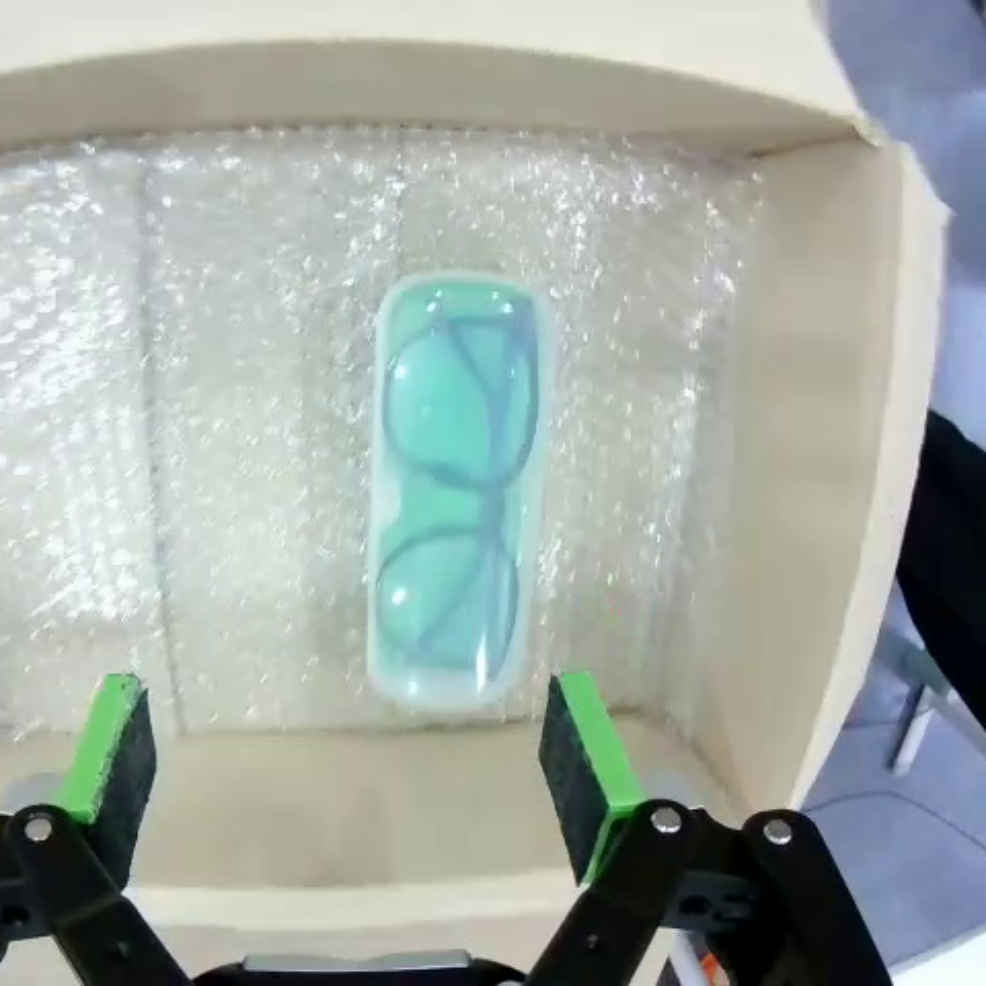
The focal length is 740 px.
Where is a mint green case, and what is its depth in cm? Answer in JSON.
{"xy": [463, 385], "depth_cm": 23.8}
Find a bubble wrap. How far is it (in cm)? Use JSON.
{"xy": [87, 358], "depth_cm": 24.6}
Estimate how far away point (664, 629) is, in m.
0.298
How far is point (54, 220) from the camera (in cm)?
22.7
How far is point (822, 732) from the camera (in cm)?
23.4
